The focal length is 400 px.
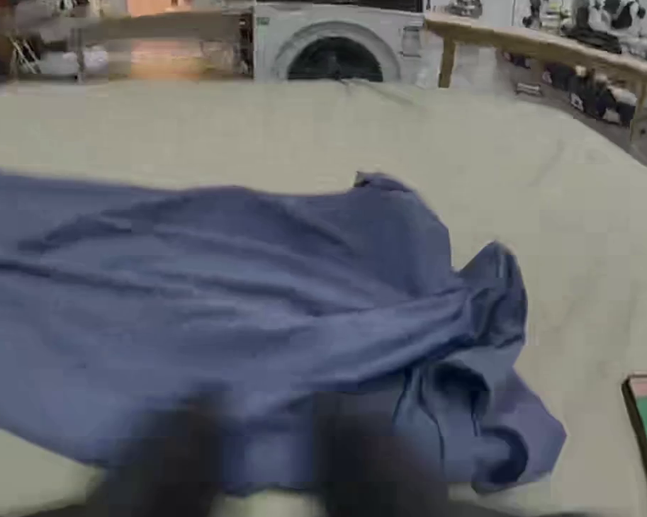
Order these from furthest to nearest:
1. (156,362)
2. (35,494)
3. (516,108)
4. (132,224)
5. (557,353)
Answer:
(516,108) → (132,224) → (557,353) → (156,362) → (35,494)

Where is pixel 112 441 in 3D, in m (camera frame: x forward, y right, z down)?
(0.194, -0.115, 0.108)

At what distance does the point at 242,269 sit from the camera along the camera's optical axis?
1.029 feet

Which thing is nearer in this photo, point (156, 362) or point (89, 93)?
point (156, 362)

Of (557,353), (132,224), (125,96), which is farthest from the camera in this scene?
(125,96)

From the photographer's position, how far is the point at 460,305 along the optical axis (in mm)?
264

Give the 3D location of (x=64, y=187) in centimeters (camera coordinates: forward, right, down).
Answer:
(38.8, -29.2, -7.6)

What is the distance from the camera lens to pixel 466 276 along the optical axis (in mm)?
297

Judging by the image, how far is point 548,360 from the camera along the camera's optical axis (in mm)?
287

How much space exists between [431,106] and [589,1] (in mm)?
5015

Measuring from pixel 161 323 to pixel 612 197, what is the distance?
652mm

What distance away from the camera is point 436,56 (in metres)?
1.324

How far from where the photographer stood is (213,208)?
371 mm

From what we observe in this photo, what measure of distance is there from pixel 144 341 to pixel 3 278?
0.502ft

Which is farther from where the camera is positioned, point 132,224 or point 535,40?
point 535,40

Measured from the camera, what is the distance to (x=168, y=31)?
1.286 m

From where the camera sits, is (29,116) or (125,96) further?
(125,96)

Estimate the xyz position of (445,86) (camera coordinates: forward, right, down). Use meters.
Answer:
(1.372, 0.470, -0.621)

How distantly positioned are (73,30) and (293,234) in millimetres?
1575

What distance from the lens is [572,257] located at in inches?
15.68

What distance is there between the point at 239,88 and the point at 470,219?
2.136ft

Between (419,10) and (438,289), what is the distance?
1243 millimetres

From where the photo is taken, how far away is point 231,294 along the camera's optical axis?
29.2cm
